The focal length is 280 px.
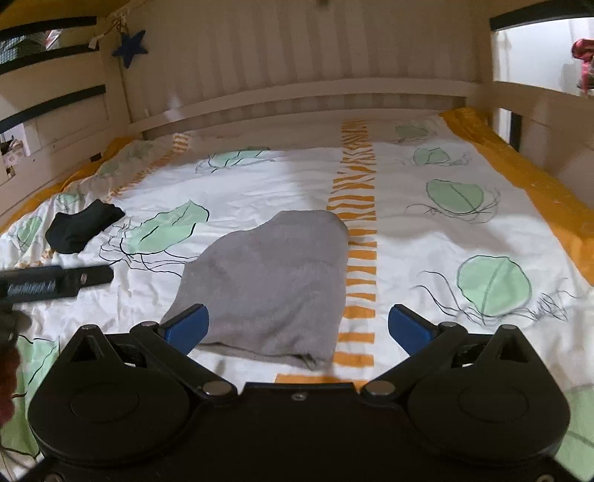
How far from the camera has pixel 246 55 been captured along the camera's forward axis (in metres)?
1.051

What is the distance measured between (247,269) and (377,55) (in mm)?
1105

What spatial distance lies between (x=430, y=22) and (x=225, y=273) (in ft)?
4.119

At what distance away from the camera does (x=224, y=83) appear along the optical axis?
44.91 inches

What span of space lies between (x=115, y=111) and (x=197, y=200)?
1122mm

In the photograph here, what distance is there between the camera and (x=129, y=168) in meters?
1.022

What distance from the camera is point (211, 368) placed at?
0.267m

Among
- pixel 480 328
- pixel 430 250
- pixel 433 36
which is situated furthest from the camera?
pixel 433 36

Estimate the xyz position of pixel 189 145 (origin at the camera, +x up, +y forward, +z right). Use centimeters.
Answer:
(47.2, 119.6, -54.4)

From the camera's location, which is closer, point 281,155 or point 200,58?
point 281,155

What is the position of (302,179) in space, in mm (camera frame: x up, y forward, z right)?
(163, 685, 1)

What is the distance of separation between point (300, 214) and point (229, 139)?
0.910 metres

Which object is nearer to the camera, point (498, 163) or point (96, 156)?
point (498, 163)

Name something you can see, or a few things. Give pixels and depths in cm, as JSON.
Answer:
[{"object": "slatted wooden headboard", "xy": [297, 74], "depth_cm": 106.7}, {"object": "white cover", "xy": [426, 237], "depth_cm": 40.0}]

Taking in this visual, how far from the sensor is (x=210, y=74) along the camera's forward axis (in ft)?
3.685

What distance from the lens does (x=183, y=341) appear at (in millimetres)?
100

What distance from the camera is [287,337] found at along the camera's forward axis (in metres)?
0.263

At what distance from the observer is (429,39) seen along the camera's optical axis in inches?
33.18
